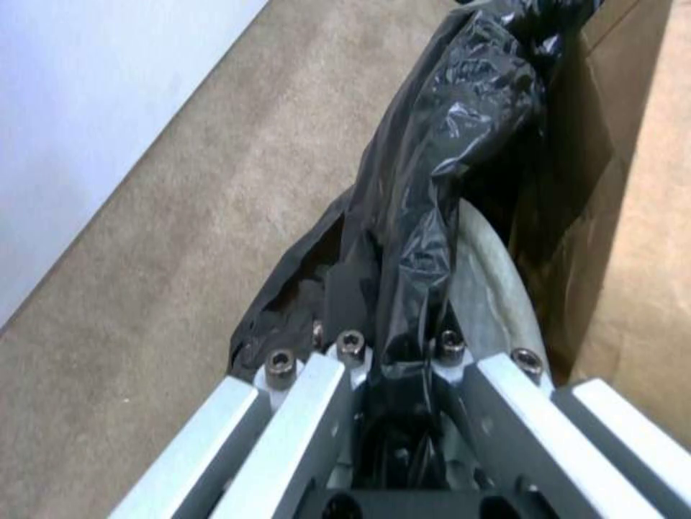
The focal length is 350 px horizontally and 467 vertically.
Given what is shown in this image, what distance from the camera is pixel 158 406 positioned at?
459 millimetres

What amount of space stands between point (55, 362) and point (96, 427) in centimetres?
8.5

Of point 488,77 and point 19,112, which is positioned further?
point 19,112

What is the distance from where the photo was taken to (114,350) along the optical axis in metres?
0.468

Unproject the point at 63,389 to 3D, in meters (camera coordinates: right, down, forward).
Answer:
(-0.352, 0.122, 0.433)

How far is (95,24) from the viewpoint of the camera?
1.287ft

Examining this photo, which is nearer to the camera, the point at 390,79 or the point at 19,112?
the point at 19,112

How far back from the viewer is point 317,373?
0.083m

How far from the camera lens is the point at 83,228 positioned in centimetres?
51.7

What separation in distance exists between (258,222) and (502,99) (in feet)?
1.817

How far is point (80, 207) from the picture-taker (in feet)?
1.572

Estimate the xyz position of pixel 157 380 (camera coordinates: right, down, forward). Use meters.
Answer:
(-0.254, 0.122, 0.471)

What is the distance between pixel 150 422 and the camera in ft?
1.473

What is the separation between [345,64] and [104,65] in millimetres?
572

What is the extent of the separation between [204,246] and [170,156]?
152 mm

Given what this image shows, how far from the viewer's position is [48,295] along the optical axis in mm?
467

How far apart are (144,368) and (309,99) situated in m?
0.525

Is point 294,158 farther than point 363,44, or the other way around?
point 363,44

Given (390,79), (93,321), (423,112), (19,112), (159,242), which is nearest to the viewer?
(423,112)

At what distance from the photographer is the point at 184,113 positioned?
0.660 m

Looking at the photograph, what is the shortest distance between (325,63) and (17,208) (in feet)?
2.120

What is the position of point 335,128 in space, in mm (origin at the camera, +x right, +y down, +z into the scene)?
(-24, -213, 775)

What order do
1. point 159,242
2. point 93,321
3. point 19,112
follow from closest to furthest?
point 19,112 < point 93,321 < point 159,242
